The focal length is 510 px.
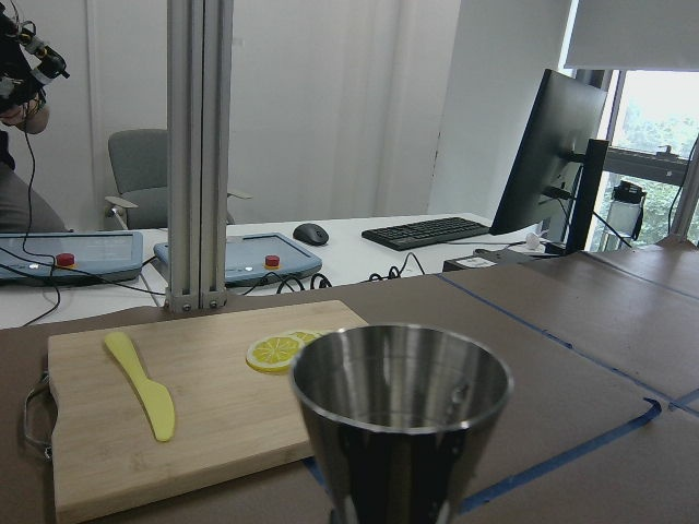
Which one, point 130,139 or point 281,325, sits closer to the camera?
point 281,325

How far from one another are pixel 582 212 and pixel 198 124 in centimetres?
90.3

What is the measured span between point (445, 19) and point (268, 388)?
2.256 meters

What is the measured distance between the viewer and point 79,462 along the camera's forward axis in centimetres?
34.5

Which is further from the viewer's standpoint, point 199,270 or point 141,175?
point 141,175

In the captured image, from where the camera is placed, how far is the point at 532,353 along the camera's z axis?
0.615 meters

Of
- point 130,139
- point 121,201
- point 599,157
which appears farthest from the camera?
point 130,139

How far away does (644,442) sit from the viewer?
0.467 meters

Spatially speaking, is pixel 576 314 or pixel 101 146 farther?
pixel 101 146

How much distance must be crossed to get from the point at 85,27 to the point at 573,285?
214.0cm

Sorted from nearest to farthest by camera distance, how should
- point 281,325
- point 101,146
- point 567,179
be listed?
1. point 281,325
2. point 567,179
3. point 101,146

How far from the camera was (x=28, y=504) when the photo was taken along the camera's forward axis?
1.078ft

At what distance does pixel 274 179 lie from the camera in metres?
2.752

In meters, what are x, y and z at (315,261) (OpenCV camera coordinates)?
(-0.074, -0.007, 1.065)

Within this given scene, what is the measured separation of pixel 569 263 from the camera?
99.2 centimetres

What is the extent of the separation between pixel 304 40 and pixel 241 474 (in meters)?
2.581

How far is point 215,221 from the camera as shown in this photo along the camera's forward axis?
58.9cm

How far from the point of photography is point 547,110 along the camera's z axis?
940mm

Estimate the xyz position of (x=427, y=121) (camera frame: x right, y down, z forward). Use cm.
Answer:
(37.0, -68.5, 242.9)

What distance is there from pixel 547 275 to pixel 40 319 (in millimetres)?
841

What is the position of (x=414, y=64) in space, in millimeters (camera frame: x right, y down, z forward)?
(311, -968, 2458)

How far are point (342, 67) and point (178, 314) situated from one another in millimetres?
2454

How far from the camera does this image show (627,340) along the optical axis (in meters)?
0.680
